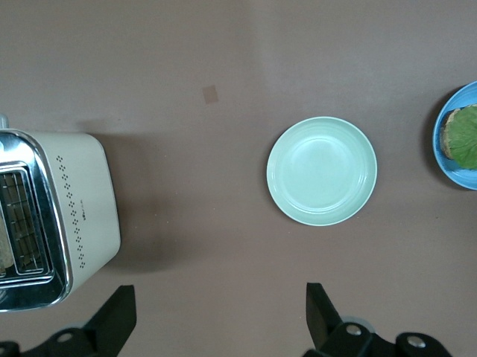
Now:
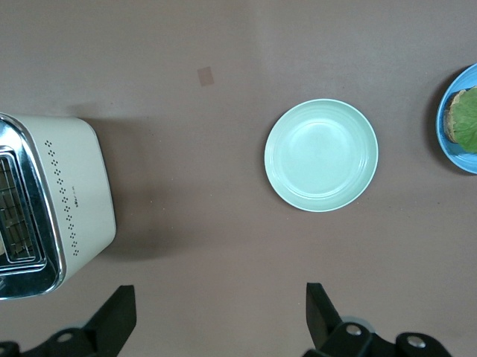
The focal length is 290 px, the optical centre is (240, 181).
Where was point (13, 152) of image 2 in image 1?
[26, 167]
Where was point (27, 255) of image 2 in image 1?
[35, 267]
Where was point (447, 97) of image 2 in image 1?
[443, 115]
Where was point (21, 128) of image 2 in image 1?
[34, 144]
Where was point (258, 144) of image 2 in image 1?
[260, 160]
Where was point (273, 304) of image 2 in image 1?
[275, 318]
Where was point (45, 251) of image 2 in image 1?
[53, 263]
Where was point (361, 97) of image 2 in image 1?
[359, 115]
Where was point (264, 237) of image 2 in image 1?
[266, 251]
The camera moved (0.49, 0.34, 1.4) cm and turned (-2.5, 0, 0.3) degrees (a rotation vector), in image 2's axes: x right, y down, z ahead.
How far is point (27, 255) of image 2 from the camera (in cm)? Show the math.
Match in image 1: (35, 267)
Lens distortion: small
With the camera's turn undone = (35, 267) rotated by (2.5, 0, -0.3) degrees = (38, 254)
Disparity in x = 38 - 27 = 11 px
Pixels from centre = 38 - 240 = -202 px
Depth = (focal length * move right - pixels from centre * move ahead) / disparity = (290 * 0.49 - (-202) * 1.4) / 11 = (142.1 - (-282.8)) / 11 = 424.9 / 11 = 38.6 cm
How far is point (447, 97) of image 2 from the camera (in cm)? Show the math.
Match in image 1: (443, 115)
Lens distortion: small
With the camera's turn undone = (443, 115) rotated by (2.5, 0, -0.3) degrees = (445, 100)
Disparity in y = 100 - 97 = 3 px, too small to triangulate
Estimated depth ≈ 49.4 cm
